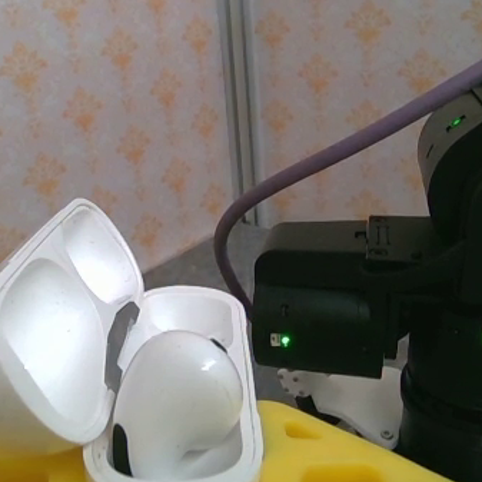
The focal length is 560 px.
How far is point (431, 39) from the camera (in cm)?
65.2
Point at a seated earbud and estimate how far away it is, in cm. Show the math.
Location: (179, 396)
Endpoints: (119, 393), (236, 423)
Span in the image = sqrt((236 - 119)^2 + (423 - 393)^2) = 121 px
Actual span: about 1.6 cm
Distance from the camera = focal length * actual span / span in the image = 560 * 1.6 / 121 = 7.4 cm
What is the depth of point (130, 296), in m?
0.097
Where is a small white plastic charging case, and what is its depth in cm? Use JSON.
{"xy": [26, 339], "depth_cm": 6.9}
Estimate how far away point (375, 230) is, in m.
0.257
